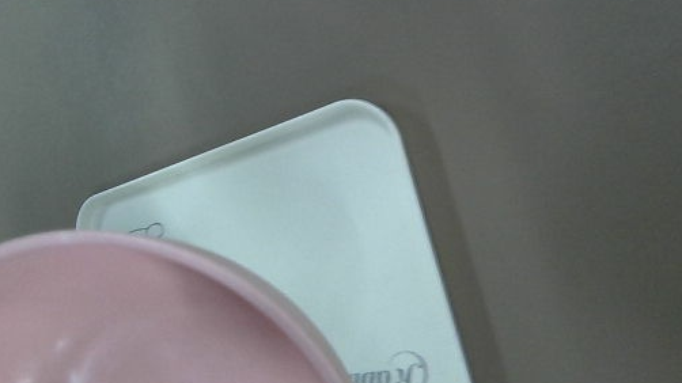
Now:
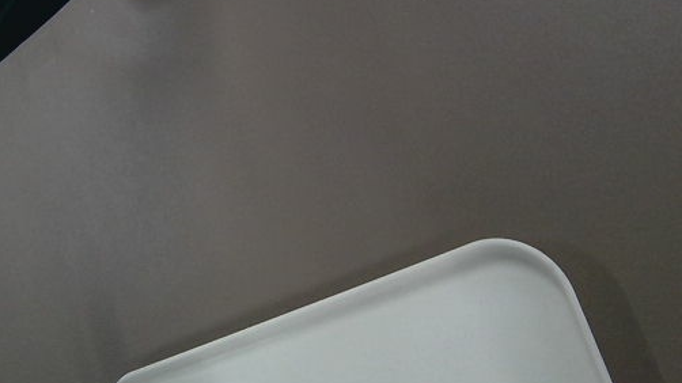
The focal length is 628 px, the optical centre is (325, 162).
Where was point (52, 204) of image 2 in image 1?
[32, 62]
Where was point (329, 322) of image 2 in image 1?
[238, 160]
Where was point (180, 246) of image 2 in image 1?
[132, 99]
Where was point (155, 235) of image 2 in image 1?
[113, 90]
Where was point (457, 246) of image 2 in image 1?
[328, 105]
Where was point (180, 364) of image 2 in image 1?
[131, 190]
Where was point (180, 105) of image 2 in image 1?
out of view
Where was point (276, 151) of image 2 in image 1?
[204, 25]
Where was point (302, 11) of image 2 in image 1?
out of view
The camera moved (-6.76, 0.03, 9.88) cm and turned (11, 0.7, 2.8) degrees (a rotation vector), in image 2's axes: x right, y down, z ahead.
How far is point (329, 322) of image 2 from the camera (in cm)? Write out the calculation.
In image 1: (238, 160)
Lens distortion: small
Corrected for the turn = (238, 160) rotated by (-11, -0.7, -2.8) degrees = (231, 287)
Shift in x = 231 - 329 = -98 px
Pixels from centre = 231 - 325 = -94 px
Depth = (focal length × move right - pixels from centre × move ahead) / shift = (628 × (-6.76) - (-94) × 9.88) / (-98) = (-4245.28 - (-928.72)) / (-98) = -3316.56 / (-98) = 33.8 cm
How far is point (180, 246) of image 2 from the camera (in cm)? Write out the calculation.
In image 1: (132, 99)
Lens distortion: small
Corrected for the turn = (132, 99) rotated by (-11, -0.7, -2.8) degrees = (124, 230)
Shift in x = 124 - 180 = -56 px
Pixels from centre = 124 - 325 = -201 px
Depth = (focal length × move right - pixels from centre × move ahead) / shift = (628 × (-6.76) - (-201) × 9.88) / (-56) = (-4245.28 - (-1985.88)) / (-56) = -2259.4 / (-56) = 40.3 cm
